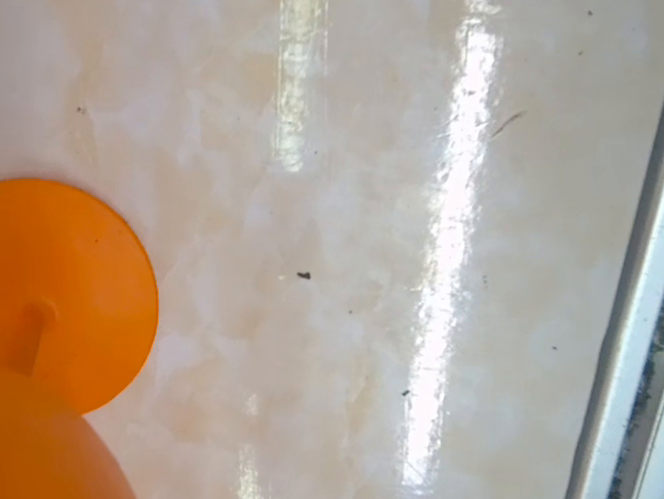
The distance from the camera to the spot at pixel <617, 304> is 0.230 metres.
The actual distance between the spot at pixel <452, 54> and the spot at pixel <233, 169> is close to 0.066 metres.
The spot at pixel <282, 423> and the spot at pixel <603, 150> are 0.121 metres apart.
